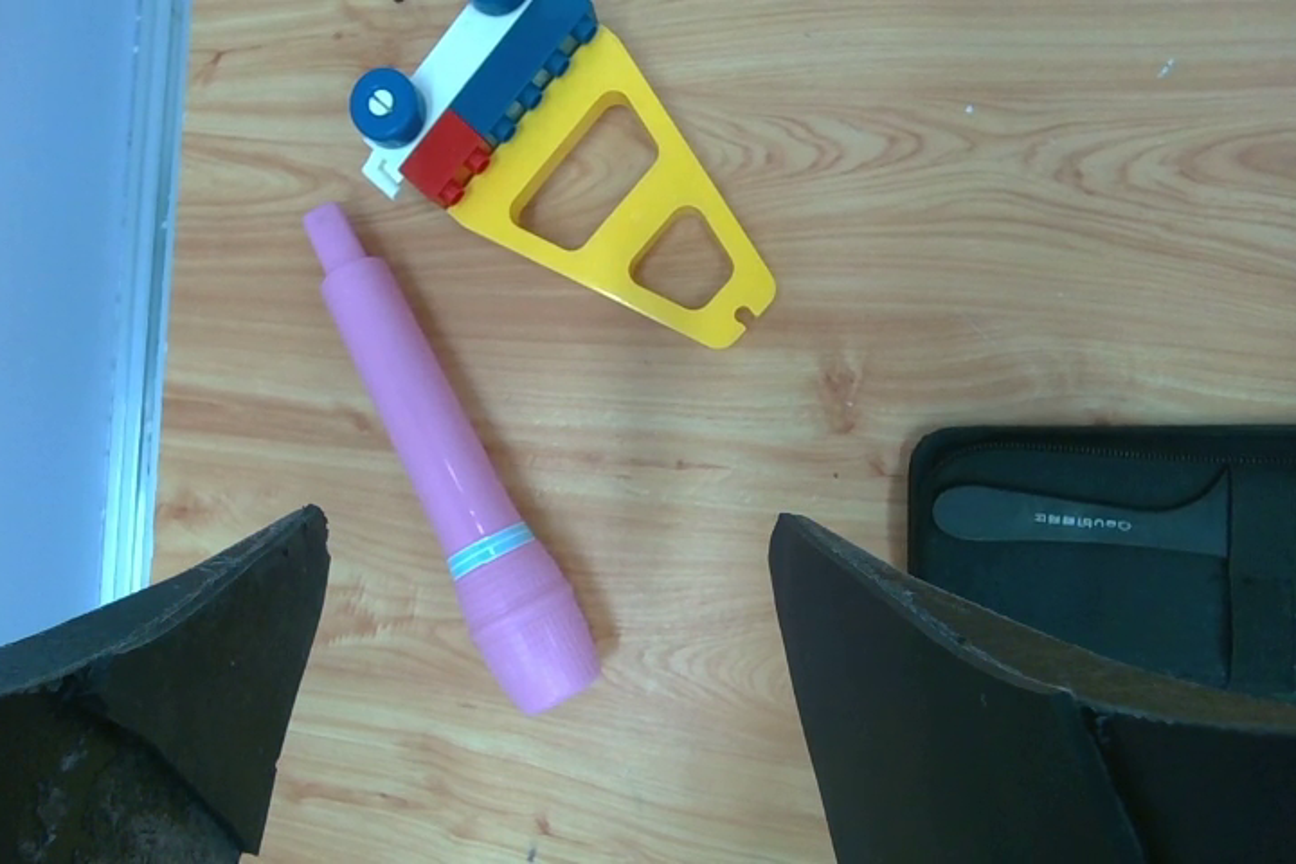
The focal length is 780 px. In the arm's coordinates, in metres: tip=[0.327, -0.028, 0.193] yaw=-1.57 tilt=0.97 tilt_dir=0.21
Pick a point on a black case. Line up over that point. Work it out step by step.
Black case: at (1179, 612)
Spot straight below the gripper: (673, 503)
Offset right in the picture: about 0.176 m
Offset up in the picture: about -0.034 m
Picture right, in the arm's axes = (cos(yaw), sin(yaw)) = (cos(-1.57), sin(-1.57)) = (0.001, -1.000)
Picture up, in the arm's axes = (-sin(yaw), cos(yaw)) = (1.000, 0.001)
Move = offset right * picture right + offset up * picture up = 0.176 * (0.001, -1.000) + (-0.034) * (1.000, 0.001) = (-0.034, -0.176) m
New position = tip + move = (0.327, -0.028) + (-0.034, -0.176) = (0.293, -0.204) m
Length of the move = sqrt((-0.034)^2 + (-0.176)^2) = 0.179 m
Lined up before moving (within 0.02 m)? 0.179 >= 0.02, so no
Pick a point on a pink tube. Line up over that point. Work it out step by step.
Pink tube: at (528, 629)
Spot straight below the gripper: (673, 503)
Offset right in the picture: about -0.050 m
Offset up in the picture: about -0.047 m
Picture right, in the arm's axes = (cos(yaw), sin(yaw)) = (cos(-1.57), sin(-1.57)) = (0.001, -1.000)
Picture up, in the arm's axes = (-sin(yaw), cos(yaw)) = (1.000, 0.001)
Move = offset right * picture right + offset up * picture up = -0.050 * (0.001, -1.000) + (-0.047) * (1.000, 0.001) = (-0.047, 0.050) m
New position = tip + move = (0.327, -0.028) + (-0.047, 0.050) = (0.280, 0.022) m
Length of the move = sqrt((-0.047)^2 + 0.050^2) = 0.069 m
Lined up before moving (within 0.02 m)? 0.069 >= 0.02, so no
